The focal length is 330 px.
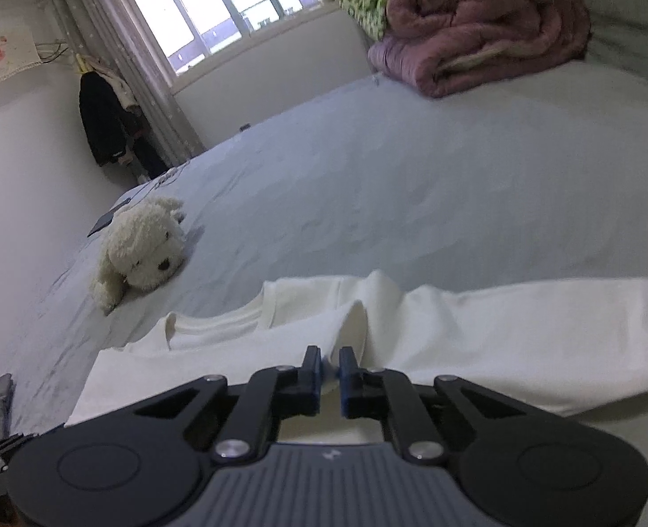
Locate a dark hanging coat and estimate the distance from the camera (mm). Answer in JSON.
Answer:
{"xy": [105, 121], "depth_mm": 1791}

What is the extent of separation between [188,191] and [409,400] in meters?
0.903

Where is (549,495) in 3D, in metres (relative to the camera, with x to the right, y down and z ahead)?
(0.038, 0.039, 0.035)

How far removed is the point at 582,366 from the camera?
0.134 meters

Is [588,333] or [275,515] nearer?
[275,515]

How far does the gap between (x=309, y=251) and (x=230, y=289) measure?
9.8 cm

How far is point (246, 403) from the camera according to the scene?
7.4 centimetres

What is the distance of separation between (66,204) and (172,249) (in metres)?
1.904

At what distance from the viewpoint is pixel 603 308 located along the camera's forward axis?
15.1cm

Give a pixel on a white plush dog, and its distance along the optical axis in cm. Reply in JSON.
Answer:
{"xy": [142, 250], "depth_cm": 43.5}

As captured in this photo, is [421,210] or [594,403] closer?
[594,403]

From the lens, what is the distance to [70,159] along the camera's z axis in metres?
1.714

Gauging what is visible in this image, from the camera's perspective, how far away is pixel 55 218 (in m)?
1.549

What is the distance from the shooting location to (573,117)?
32.6 centimetres

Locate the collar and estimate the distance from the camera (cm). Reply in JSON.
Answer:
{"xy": [256, 317], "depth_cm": 29.1}

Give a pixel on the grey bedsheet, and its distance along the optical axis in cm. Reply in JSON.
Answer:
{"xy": [416, 192], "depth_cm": 34.3}

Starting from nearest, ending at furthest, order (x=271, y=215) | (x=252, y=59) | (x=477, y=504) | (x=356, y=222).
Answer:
(x=477, y=504) → (x=356, y=222) → (x=271, y=215) → (x=252, y=59)

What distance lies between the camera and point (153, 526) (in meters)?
0.033

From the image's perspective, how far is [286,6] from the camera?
70.33 inches

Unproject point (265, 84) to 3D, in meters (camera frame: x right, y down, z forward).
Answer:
(-0.407, -1.233, 2.017)

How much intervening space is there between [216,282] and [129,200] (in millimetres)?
1287
